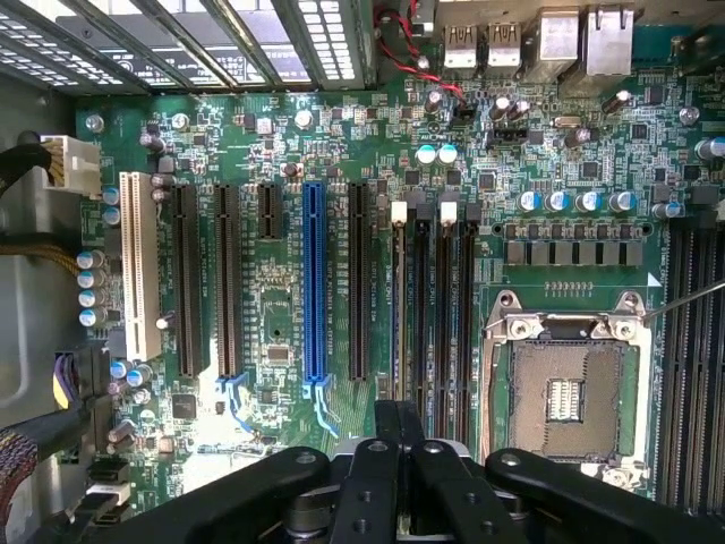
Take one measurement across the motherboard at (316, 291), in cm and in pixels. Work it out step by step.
Physical size ~ 27.1 cm
Endpoints: (82, 298), (668, 281)
Size in the image = sqrt((668 - 82)**2 + (298 - 281)**2) = 586 px
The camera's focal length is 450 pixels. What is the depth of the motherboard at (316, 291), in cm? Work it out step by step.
Distance = focal length * physical size / size in the image = 450 * 27.1 / 586 = 20.8 cm
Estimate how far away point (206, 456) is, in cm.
22.0
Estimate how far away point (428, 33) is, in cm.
17.4
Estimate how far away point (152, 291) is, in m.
0.208
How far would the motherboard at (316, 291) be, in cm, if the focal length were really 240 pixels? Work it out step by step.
Distance = focal length * physical size / size in the image = 240 * 27.1 / 586 = 11.1 cm
